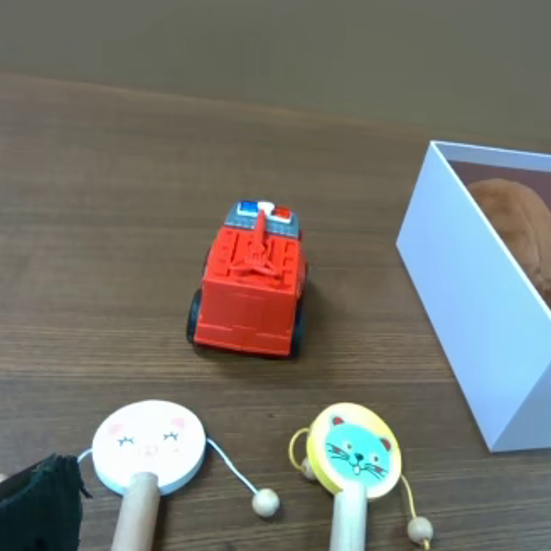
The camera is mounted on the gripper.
From the end effector fingertips to the brown plush it is 0.287 m.
For the fingertips to be even with the red toy truck, the arm must advance 0.175 m.
